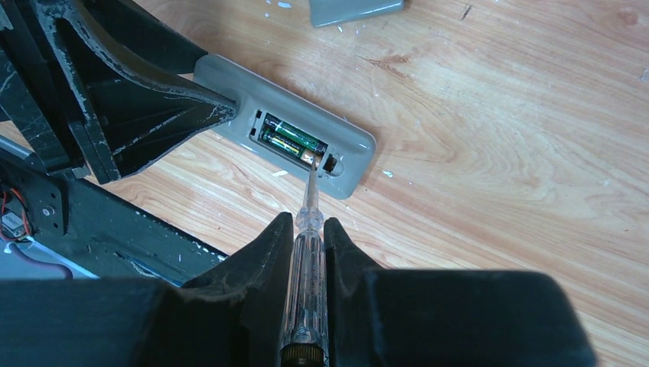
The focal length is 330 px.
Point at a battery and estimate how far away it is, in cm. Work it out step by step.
Position in the image: (285, 129)
Endpoints: (264, 118), (324, 150)
Apparent size = √((324 - 264)² + (150 - 118)²) = 68 px
Real size ≈ 4.4 cm
Depth = focal length × real size / apparent size = 330 × 4.4 / 68 = 21.4 cm
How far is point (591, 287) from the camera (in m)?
0.209
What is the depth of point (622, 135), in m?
0.173
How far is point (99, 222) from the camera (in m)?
0.339
